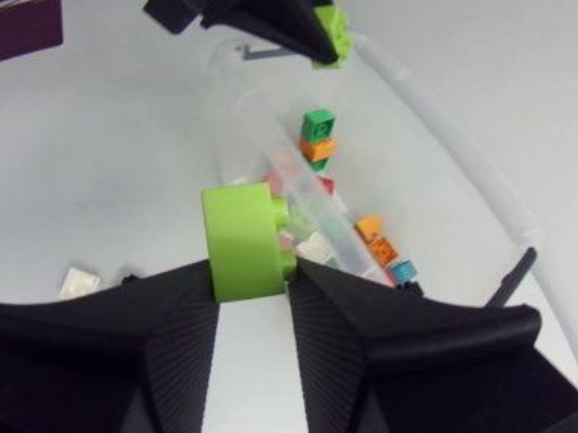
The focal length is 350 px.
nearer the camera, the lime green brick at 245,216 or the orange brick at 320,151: lime green brick
